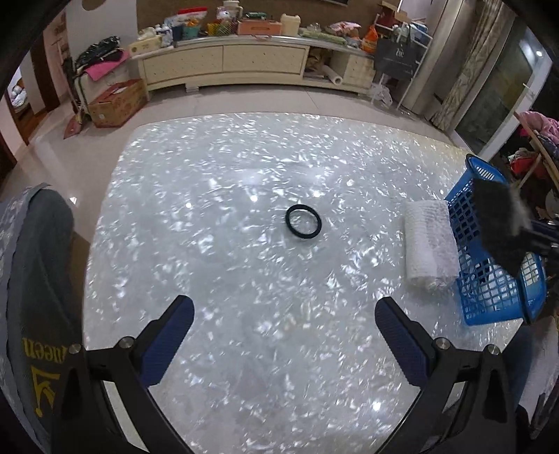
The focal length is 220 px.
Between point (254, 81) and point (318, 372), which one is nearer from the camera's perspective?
point (318, 372)

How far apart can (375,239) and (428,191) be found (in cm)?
20.0

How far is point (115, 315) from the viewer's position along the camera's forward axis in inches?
7.08

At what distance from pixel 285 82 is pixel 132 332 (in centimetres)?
161.2

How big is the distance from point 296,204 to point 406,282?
18.4 centimetres

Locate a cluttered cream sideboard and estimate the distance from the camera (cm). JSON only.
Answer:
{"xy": [224, 63], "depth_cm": 102.2}

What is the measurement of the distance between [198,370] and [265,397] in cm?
7.4

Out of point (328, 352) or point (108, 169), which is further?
point (108, 169)

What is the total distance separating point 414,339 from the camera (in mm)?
65

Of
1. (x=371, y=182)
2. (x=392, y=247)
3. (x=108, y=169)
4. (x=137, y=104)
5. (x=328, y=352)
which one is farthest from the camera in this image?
(x=137, y=104)

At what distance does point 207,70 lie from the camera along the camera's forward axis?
103.6 centimetres

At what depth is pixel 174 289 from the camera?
0.686 ft

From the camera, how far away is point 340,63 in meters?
1.220

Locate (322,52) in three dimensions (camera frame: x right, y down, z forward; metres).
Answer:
(0.320, -1.448, 1.238)

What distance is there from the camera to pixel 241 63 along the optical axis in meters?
1.054

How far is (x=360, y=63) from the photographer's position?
1141mm

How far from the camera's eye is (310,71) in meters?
1.290

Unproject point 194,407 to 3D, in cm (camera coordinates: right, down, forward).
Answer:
(-9.1, 18.1, 15.2)
